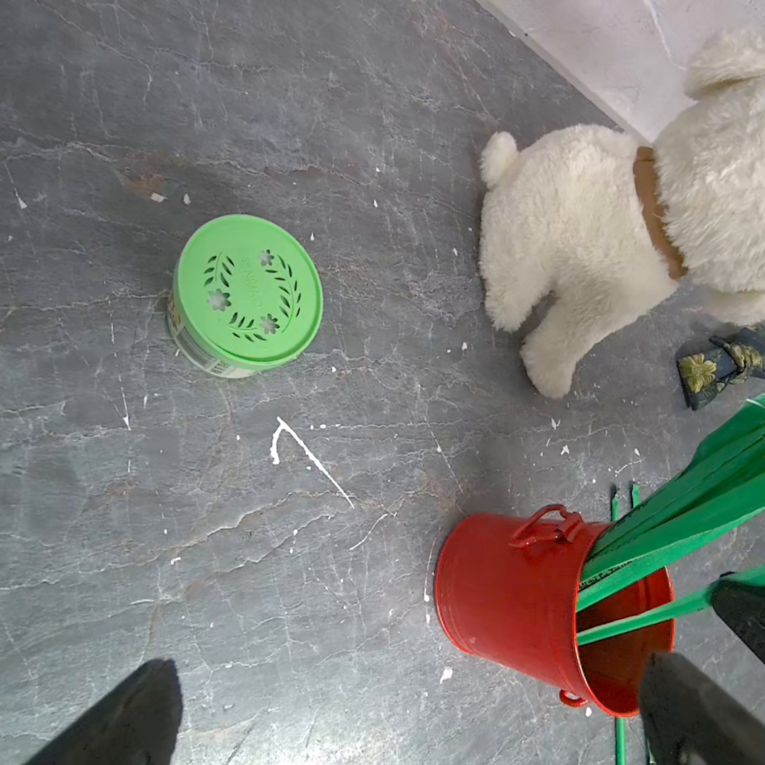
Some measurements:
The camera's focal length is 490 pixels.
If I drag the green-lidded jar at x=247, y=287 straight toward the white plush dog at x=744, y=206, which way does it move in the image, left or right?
right
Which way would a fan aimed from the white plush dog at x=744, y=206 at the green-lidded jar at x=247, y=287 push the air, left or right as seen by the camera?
left
